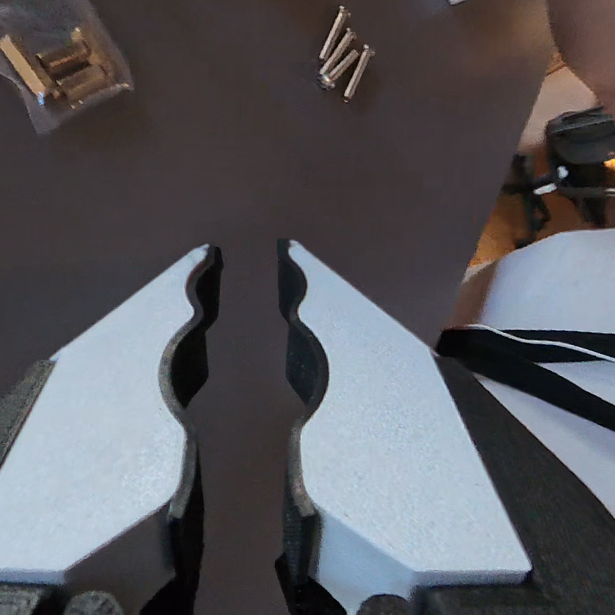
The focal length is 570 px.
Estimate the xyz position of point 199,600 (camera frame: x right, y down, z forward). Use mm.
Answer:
(-30, 77, 147)

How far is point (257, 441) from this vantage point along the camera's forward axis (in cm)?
17.3

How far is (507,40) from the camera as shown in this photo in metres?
0.417

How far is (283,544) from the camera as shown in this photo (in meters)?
0.171

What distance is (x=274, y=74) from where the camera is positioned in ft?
0.717

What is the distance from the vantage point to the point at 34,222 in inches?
5.34

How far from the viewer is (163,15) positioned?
18.3cm

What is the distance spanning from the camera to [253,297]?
0.185 metres

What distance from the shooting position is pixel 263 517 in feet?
0.553

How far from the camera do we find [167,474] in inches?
2.91
